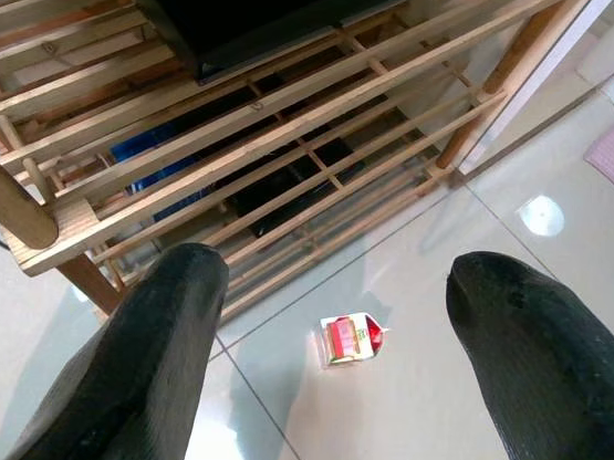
Is the surface at (x=514, y=197) nearer the camera than the surface at (x=112, y=220), or is it the reverse? -> surface at (x=112, y=220)
Looking at this photo, what's the depth of the surface at (x=501, y=226)? Give it in millimeters. -> 880
Next, the distance between the surface at (x=606, y=59) and the surface at (x=491, y=380). Give it in millimeters. -> 1198
What's the z-distance of the surface at (x=606, y=59) from the camera? Give it in millimeters. -> 1004
I'm trying to tell which is farther from the camera, the surface at (x=491, y=380) or the surface at (x=529, y=142). -> surface at (x=529, y=142)
Estimate depth: the surface at (x=11, y=96). Give it in millimeters. -> 352
